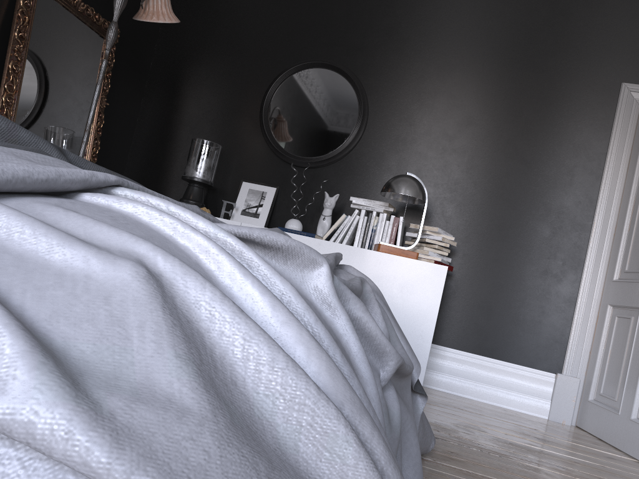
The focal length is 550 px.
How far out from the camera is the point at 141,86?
194 inches

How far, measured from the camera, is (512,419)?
364 centimetres

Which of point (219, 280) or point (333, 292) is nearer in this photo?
point (219, 280)

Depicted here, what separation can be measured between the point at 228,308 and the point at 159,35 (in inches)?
196

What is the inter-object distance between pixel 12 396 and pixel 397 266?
11.0 feet

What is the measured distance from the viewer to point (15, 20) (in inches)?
135

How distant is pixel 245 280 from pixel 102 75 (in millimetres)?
3091

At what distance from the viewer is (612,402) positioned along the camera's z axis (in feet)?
11.9

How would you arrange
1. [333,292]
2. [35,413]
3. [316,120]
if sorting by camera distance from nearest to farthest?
[35,413]
[333,292]
[316,120]

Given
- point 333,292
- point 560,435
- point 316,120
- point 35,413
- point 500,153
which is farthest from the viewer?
point 316,120

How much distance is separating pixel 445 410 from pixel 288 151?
7.82ft

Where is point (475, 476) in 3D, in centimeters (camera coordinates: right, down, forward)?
(62, 89, 218)

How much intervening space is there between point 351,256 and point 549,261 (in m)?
1.52

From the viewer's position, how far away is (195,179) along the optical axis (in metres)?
4.46

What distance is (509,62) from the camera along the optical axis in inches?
169

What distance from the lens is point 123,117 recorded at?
15.7 ft

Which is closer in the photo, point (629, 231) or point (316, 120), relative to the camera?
point (629, 231)

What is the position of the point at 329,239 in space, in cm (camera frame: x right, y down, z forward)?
(8, -8, 421)

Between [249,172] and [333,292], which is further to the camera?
[249,172]

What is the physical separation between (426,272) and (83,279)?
10.5ft

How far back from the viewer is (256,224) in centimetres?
451

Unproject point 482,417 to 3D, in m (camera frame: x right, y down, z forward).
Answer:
(1.02, 1.05, 3.47)

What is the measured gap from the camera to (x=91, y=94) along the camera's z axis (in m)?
4.21
